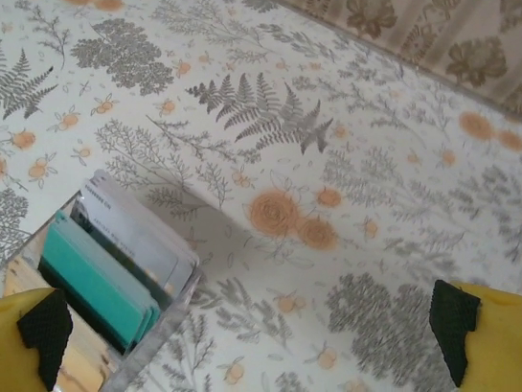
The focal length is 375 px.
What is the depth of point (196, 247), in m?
0.308
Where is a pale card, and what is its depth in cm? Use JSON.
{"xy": [133, 233], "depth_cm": 23.8}
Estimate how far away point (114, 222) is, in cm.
24.3
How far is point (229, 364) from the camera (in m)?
0.264
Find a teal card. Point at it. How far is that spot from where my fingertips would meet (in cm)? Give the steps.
Where the fingertips would meet: at (250, 304), depth: about 9.3 cm
Teal card: at (95, 282), depth: about 22.8 cm
Forward = object depth - fingertip depth = 22.8 - 9.3 = 13.5 cm
Right of the fingertips: about -9.4 cm
Down from the fingertips: about 3.8 cm
Distance = sqrt(forward^2 + right^2 + down^2) = sqrt(13.5^2 + (-9.4)^2 + 3.8^2) = 16.9 cm
